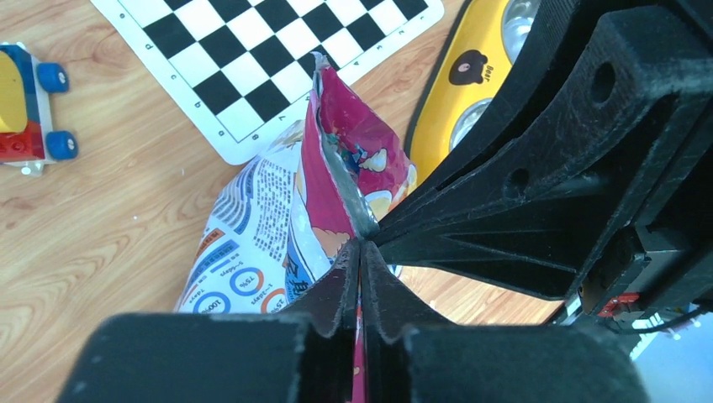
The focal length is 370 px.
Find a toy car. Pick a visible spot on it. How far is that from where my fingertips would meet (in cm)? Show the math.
Where the fingertips would meet: at (359, 247), depth ≈ 14.9 cm
Toy car: at (35, 146), depth ≈ 31.0 cm
Forward = object depth − fingertip depth = 31.0 − 14.9 = 16.1 cm
Right of the fingertips ≈ -28.1 cm
Down from the fingertips ≈ -6.8 cm
Distance = √(forward² + right² + down²) = √(16.1² + (-28.1)² + (-6.8)²) = 33.1 cm
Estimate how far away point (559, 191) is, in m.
0.09
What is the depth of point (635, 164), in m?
0.07
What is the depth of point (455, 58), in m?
0.45
